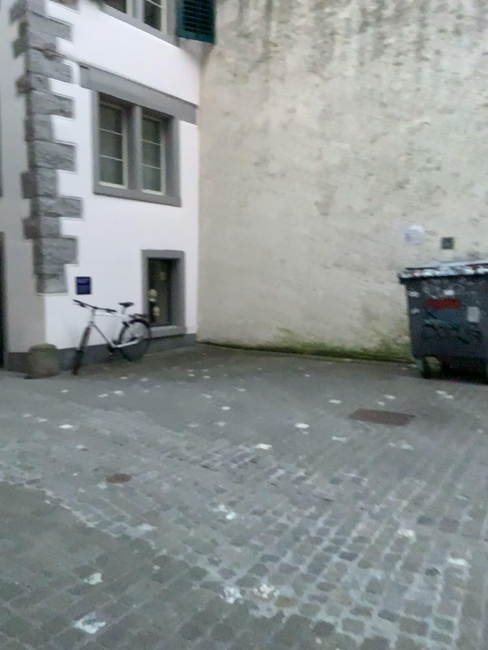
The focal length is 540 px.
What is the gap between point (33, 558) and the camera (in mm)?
2572

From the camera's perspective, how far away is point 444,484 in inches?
137

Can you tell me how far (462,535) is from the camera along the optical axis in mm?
2838

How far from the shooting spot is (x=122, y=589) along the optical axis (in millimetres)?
2316

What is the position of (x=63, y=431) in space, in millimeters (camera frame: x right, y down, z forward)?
(-1613, 1024, 4875)

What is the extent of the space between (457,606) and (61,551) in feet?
5.98

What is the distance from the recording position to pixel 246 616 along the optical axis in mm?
2145

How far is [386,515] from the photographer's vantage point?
3068 mm

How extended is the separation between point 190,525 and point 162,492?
1.72 ft

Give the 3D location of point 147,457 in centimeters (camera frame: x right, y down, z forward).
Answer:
(-73, 107, 414)

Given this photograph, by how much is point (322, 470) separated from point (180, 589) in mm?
1681

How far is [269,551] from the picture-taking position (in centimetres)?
267

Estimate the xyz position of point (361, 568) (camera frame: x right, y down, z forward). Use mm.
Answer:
(547, 1164, 2512)

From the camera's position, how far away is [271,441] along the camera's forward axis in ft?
14.6

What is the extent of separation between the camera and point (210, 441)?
14.8 ft
